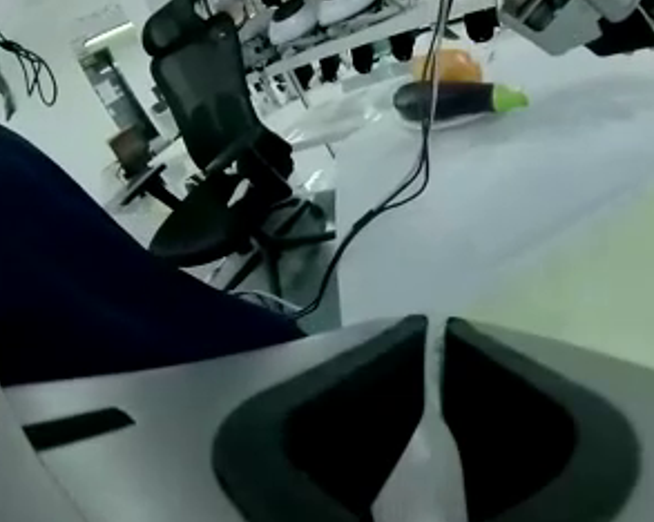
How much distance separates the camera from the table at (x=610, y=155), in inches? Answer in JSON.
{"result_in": 6.5}
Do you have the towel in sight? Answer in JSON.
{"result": false}
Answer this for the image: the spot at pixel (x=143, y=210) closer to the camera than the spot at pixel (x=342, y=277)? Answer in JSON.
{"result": false}
